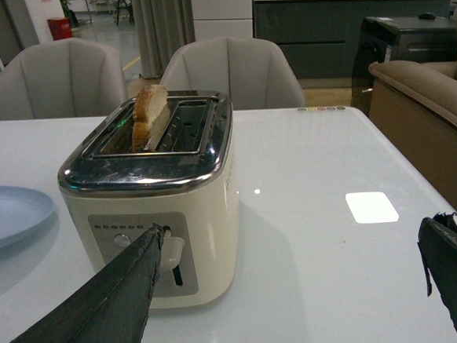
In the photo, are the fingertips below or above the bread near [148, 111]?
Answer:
below
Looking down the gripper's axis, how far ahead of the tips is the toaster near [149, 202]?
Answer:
about 12.9 cm
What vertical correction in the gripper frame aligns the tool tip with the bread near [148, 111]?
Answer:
5.4 cm down
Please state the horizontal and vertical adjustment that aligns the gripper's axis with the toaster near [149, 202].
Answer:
9.3 cm to the left and 9.1 cm down
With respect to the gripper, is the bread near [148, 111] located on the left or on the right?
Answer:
left
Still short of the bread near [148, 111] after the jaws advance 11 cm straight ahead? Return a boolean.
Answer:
true
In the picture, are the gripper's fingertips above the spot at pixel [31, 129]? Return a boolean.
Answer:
false
